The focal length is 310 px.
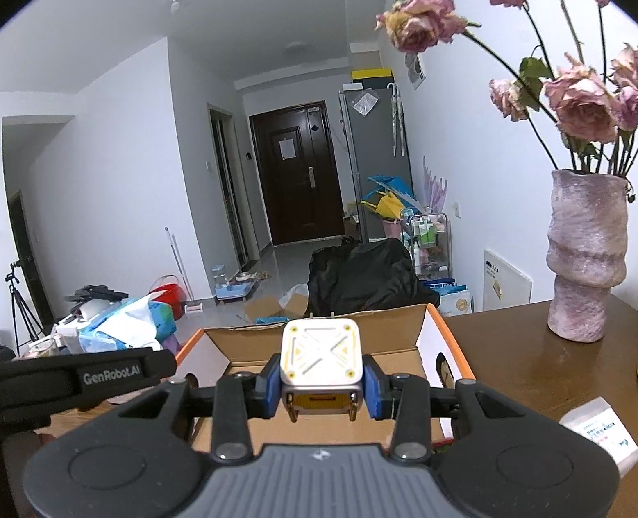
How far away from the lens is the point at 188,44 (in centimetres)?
239.7

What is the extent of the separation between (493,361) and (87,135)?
3663 millimetres

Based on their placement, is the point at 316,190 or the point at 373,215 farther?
the point at 316,190

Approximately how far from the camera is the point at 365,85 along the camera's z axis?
261.9 cm

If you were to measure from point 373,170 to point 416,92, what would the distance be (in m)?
0.95

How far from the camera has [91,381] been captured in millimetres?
83

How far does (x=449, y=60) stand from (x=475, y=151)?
520 millimetres

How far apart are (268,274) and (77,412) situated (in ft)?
10.16

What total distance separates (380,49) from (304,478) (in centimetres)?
383.1

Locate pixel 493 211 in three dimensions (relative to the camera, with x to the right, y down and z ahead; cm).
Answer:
(74.4, -22.1, 115.1)

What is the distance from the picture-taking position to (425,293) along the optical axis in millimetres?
1207

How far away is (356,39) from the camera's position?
9.481 ft

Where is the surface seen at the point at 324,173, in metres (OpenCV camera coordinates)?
(0.084, -1.302, 4.516)

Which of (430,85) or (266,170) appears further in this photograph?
(266,170)

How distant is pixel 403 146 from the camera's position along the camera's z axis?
2692mm

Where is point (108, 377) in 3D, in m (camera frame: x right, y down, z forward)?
(-0.083, 0.044, 0.092)

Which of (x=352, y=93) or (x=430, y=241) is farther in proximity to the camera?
(x=352, y=93)

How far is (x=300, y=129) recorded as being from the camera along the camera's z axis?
4342 mm

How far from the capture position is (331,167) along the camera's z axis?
448.7 cm

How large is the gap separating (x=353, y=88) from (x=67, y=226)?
11.228ft

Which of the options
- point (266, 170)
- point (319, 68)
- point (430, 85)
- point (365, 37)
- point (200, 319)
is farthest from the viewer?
point (266, 170)

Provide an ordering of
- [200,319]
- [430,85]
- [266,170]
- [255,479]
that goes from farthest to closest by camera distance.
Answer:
[266,170] > [200,319] > [430,85] > [255,479]

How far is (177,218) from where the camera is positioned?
2.55m
